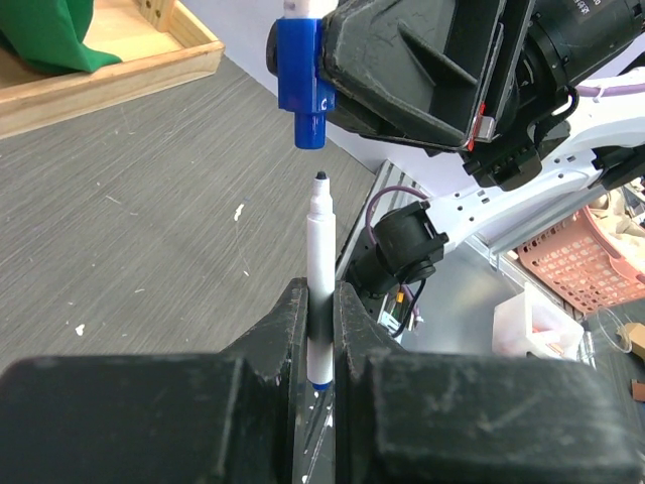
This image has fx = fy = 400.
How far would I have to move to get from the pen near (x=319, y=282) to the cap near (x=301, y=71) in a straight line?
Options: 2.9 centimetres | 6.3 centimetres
6.3 centimetres
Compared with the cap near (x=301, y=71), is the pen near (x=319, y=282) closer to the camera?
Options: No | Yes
No
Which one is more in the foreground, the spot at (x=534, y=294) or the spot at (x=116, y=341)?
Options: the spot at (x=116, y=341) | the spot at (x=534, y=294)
the spot at (x=116, y=341)
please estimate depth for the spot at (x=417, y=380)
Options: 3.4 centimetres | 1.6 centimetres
3.4 centimetres
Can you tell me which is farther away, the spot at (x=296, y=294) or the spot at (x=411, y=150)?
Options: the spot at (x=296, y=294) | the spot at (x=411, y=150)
the spot at (x=411, y=150)
